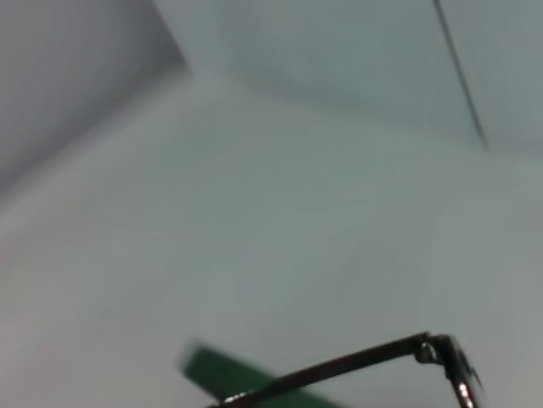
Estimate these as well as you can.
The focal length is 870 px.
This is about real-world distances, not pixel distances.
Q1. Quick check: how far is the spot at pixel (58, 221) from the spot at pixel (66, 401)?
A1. 23.9 centimetres

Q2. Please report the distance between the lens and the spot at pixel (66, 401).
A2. 57.3 centimetres

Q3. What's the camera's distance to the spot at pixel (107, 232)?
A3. 73.0 centimetres

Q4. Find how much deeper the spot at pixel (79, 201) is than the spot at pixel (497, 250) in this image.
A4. 28.4 centimetres

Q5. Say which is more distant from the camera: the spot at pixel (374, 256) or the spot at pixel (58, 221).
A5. The spot at pixel (58, 221)

